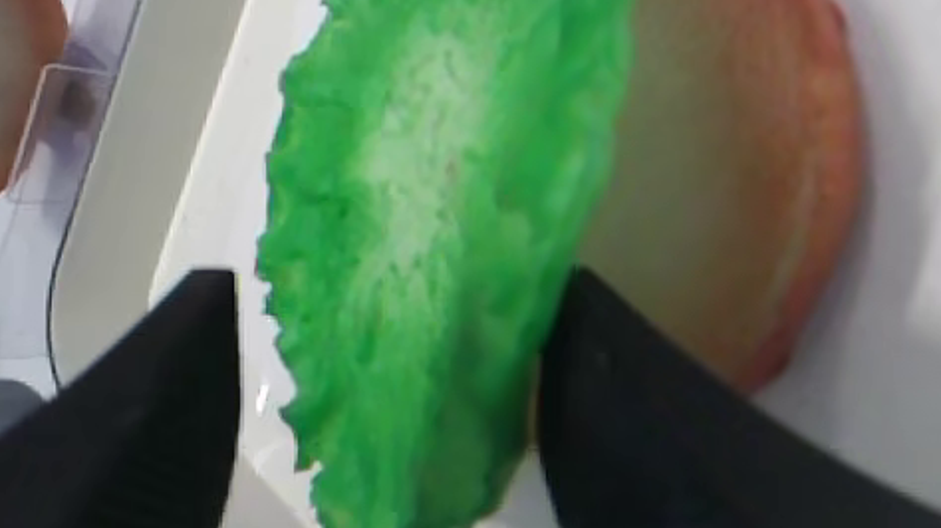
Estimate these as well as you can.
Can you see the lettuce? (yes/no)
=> yes
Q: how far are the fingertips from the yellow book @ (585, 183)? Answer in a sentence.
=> This photo doesn't show any yellow book.
